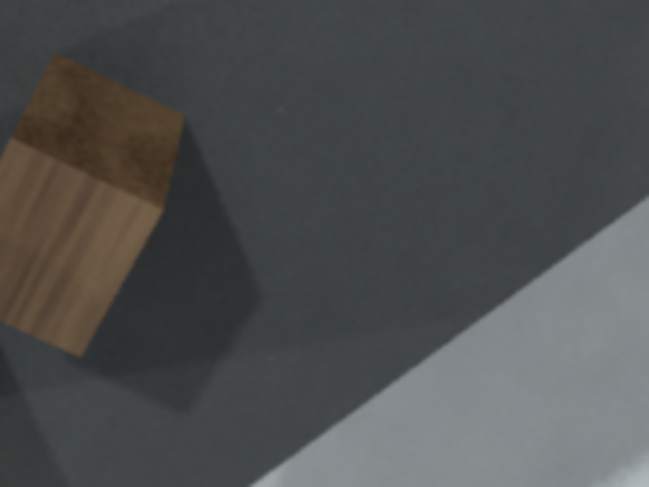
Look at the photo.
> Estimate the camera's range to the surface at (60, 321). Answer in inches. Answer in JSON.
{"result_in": 11.4}
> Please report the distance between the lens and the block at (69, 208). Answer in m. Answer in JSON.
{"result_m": 0.273}
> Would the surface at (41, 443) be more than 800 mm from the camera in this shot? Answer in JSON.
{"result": false}
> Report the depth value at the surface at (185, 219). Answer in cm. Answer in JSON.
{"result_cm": 33.7}
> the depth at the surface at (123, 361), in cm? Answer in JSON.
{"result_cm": 36.5}
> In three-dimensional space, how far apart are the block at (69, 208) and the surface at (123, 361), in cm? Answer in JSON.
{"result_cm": 10.3}
